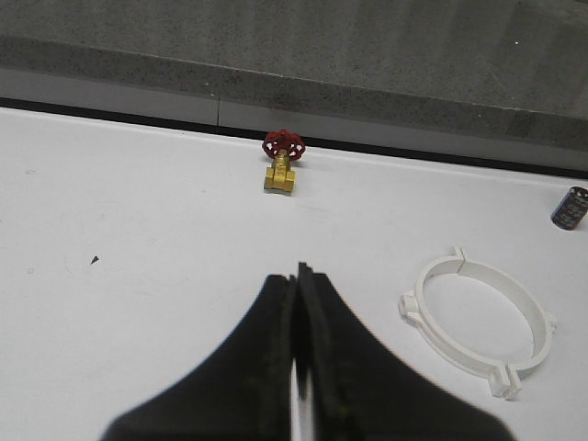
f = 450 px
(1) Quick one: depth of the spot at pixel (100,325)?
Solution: About 14 inches
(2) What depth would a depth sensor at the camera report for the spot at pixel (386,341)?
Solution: About 16 inches
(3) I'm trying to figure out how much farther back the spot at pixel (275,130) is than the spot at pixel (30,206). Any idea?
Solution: About 6 inches
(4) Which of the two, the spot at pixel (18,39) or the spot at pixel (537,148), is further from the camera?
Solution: The spot at pixel (537,148)
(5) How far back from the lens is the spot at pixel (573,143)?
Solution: About 23 inches
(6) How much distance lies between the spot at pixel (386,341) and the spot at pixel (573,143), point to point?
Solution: About 16 inches
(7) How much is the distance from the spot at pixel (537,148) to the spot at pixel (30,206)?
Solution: About 24 inches
